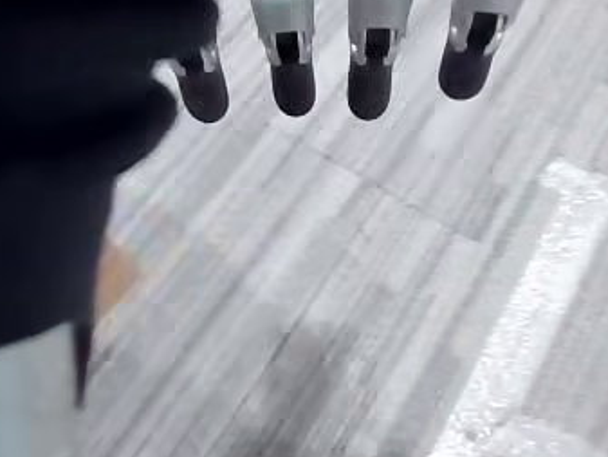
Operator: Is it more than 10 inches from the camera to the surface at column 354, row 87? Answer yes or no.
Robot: No.
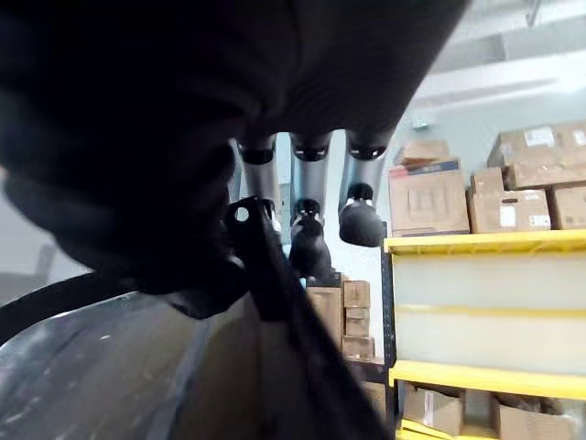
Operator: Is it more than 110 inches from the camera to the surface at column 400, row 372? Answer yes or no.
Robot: No.
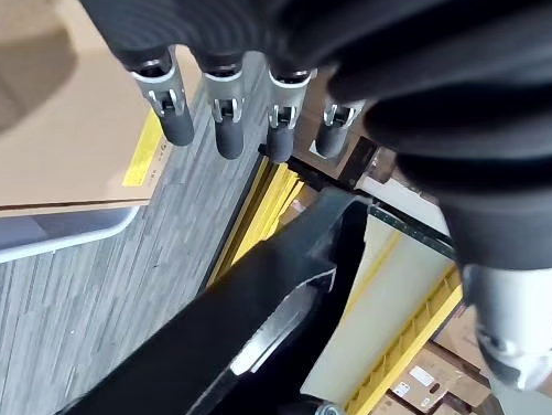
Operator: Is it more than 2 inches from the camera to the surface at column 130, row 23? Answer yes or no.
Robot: Yes.
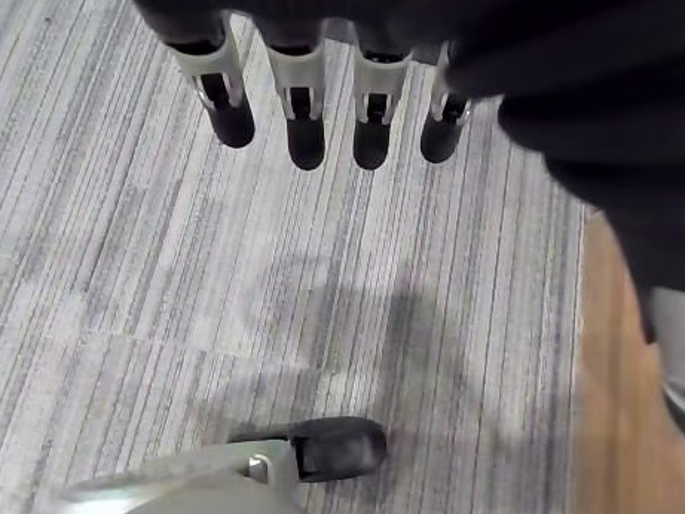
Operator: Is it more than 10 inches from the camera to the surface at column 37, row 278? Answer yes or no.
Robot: Yes.
